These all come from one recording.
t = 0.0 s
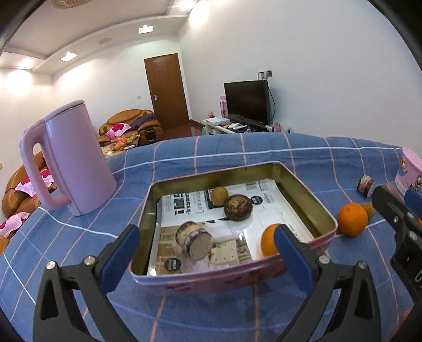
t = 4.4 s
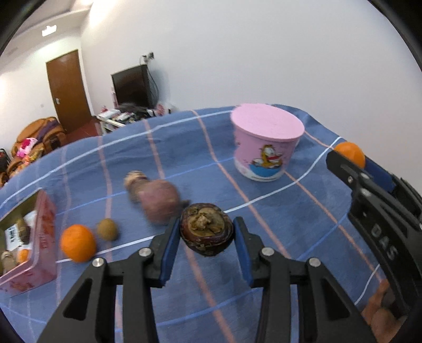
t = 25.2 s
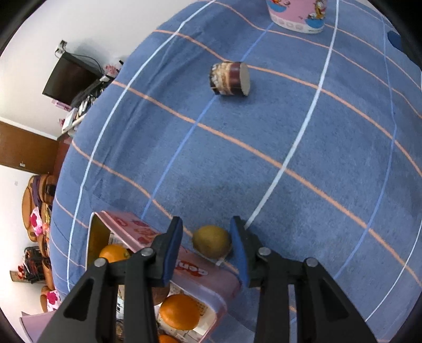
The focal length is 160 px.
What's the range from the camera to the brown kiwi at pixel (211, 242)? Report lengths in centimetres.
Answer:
The depth is 10.8 cm.
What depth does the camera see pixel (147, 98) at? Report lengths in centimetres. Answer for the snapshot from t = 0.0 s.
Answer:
Roughly 349.5 cm from the viewpoint.
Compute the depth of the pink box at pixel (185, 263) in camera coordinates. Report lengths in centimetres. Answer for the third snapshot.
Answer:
The pink box at pixel (185, 263) sits about 11.0 cm away.
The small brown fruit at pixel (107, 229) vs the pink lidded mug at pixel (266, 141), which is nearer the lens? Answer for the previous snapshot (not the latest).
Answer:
I'd say the small brown fruit.
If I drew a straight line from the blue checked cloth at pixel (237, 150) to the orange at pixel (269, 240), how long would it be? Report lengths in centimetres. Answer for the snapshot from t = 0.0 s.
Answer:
Just about 18.7 cm.
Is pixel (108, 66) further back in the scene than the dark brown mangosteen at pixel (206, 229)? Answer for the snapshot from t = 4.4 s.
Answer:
Yes
